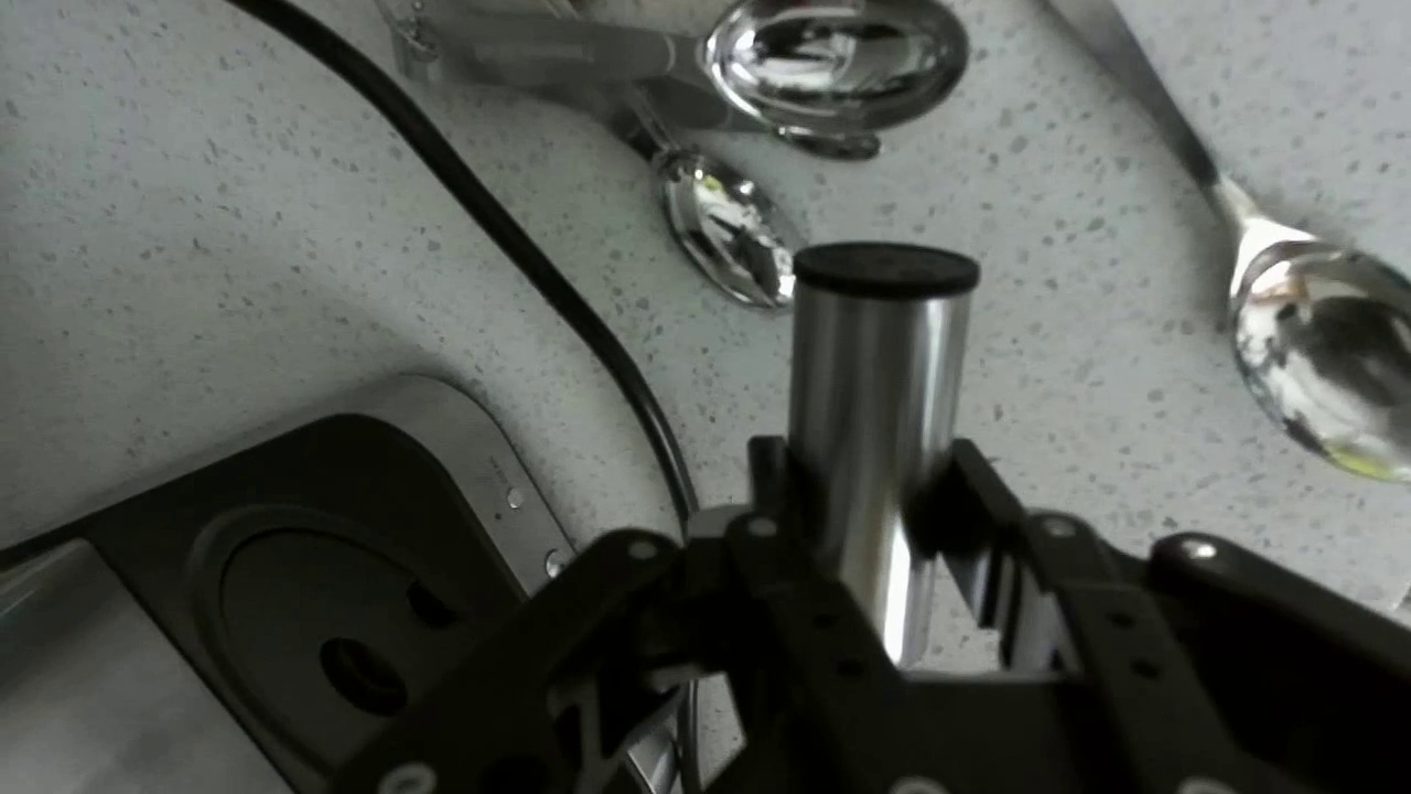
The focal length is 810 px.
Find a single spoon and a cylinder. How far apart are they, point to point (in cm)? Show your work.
Single spoon: at (1328, 342), depth: about 16.5 cm
Cylinder: at (876, 365), depth: about 13.7 cm
Gap across the image: about 9.8 cm
Depth gap = 16.5 - 13.7 = 2.8 cm
Straight-line distance = sqrt(gap across the image^2 + depth gap^2) = sqrt(9.8^2 + 2.8^2) = 10.2 cm
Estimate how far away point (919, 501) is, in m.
0.147
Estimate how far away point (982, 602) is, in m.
0.131
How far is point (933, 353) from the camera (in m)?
0.137
